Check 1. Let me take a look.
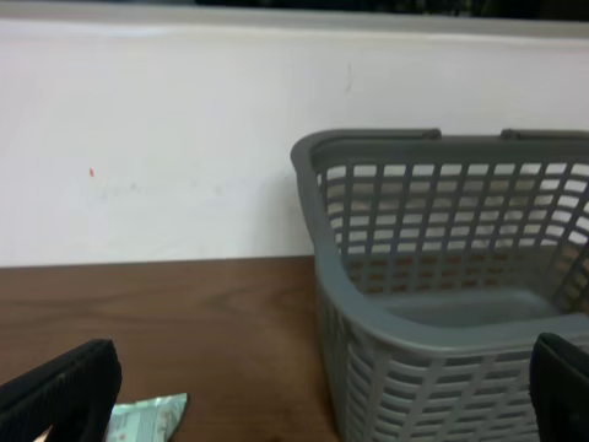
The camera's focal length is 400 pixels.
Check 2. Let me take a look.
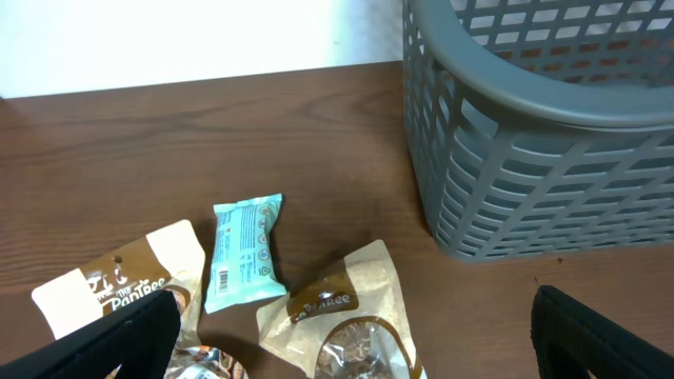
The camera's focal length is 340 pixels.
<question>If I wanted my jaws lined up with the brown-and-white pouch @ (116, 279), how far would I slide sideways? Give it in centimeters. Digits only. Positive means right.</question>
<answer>-22.6</answer>
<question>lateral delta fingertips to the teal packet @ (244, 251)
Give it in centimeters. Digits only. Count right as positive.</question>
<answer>-10.2</answer>
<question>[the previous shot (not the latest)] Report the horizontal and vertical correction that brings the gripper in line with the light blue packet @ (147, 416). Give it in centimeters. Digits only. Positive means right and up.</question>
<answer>-17.0, -30.1</answer>
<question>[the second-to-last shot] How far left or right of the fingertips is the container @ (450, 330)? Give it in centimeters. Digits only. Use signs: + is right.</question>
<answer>8.1</answer>
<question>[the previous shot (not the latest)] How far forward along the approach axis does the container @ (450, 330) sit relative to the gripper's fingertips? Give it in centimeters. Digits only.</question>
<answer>10.3</answer>
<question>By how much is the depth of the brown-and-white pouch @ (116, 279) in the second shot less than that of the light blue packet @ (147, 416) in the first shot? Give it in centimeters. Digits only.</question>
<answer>7.9</answer>
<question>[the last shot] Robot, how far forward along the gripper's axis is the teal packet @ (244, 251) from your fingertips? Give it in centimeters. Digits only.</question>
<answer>23.1</answer>
